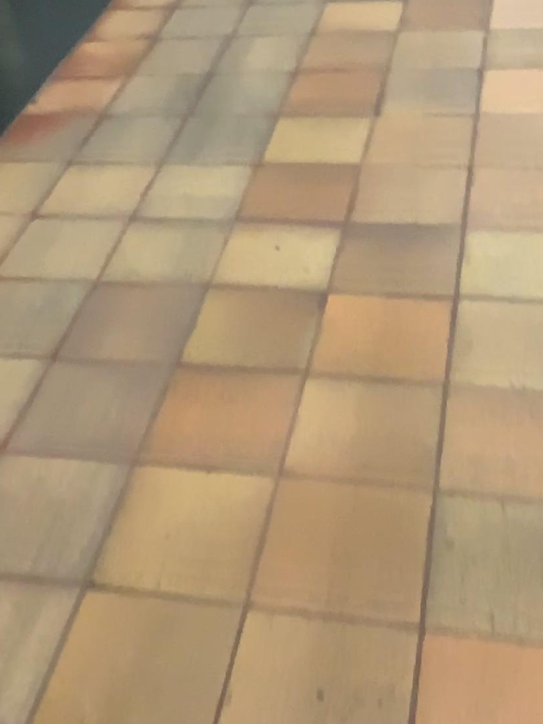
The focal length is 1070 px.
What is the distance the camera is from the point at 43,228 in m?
2.42

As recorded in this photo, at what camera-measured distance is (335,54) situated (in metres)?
2.97

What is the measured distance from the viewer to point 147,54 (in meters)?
3.12

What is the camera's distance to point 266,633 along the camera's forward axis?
1552 mm

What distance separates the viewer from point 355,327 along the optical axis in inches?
80.2

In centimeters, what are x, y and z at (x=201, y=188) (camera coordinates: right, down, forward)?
(-16, -41, 249)

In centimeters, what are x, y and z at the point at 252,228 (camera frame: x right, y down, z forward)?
(-4, -30, 234)

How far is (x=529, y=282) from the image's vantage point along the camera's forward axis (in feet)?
6.87

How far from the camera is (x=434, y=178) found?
2.42 meters

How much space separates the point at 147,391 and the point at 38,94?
1.38 m

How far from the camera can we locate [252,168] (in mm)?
2535

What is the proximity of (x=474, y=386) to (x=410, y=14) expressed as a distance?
1.64 meters

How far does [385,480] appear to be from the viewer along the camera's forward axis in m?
1.75

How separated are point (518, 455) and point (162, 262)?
889mm

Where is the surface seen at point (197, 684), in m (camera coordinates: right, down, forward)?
(-0.10, 0.44, 1.51)

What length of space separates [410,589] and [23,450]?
72 centimetres
